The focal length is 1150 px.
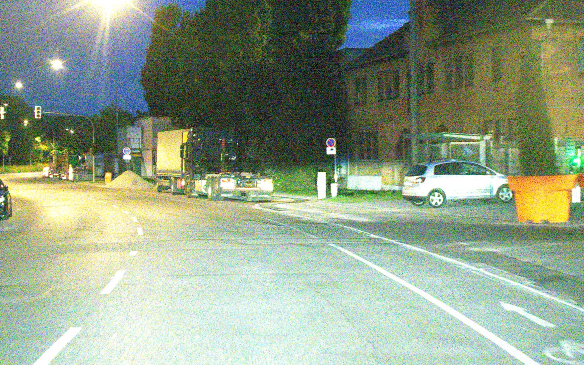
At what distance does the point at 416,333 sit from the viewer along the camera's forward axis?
10.6 meters

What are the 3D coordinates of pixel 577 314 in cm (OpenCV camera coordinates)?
(302, 140, 1221)

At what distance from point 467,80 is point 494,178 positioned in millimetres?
12295

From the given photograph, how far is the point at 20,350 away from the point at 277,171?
187ft

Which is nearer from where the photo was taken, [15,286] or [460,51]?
[15,286]

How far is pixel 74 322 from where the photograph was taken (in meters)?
11.2

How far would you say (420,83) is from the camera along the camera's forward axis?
49.5 meters

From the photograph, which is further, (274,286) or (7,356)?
(274,286)

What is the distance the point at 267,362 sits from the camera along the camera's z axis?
8.86m

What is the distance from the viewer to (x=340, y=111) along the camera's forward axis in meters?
64.1

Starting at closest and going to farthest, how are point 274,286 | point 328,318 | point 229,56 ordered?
point 328,318
point 274,286
point 229,56

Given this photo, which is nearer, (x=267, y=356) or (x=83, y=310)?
(x=267, y=356)

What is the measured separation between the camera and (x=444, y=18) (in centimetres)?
5291

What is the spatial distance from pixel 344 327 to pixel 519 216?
23135 mm

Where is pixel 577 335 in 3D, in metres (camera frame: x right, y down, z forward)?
(2.65, 1.41, 10.70)

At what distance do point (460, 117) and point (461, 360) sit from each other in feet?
140

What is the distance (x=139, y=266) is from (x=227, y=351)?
27.9ft

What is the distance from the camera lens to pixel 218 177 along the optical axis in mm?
56536

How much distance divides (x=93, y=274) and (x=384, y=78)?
44.8 meters

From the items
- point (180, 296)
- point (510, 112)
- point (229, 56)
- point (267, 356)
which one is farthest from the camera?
point (229, 56)

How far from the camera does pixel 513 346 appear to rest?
9977 millimetres

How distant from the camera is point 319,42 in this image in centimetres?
6561

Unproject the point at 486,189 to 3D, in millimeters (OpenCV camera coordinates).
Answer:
(6599, 242, 39016)
